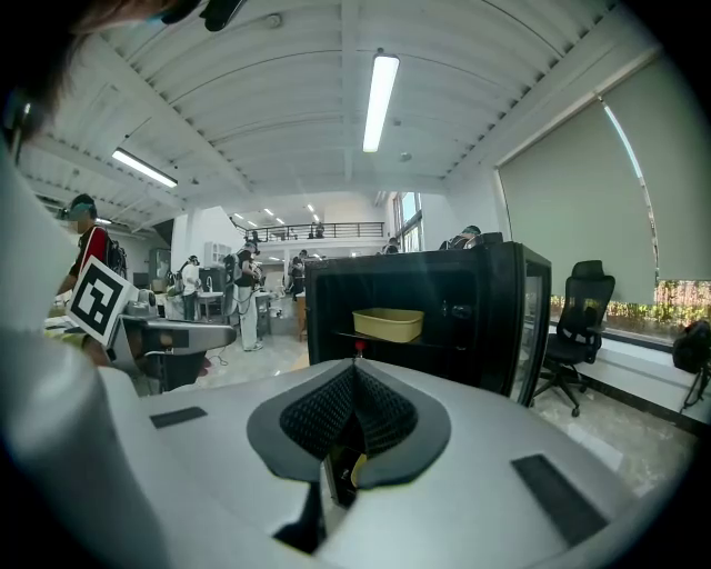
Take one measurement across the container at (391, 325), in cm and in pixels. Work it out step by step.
Physical size: about 15.2 cm
Opposite edges: (355, 322), (421, 327)
Size in the image = sqrt((421 - 355)^2 + (327 - 322)^2) = 66 px
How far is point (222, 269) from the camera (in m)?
3.142
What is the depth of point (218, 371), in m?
1.481
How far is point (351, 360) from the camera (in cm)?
10.3
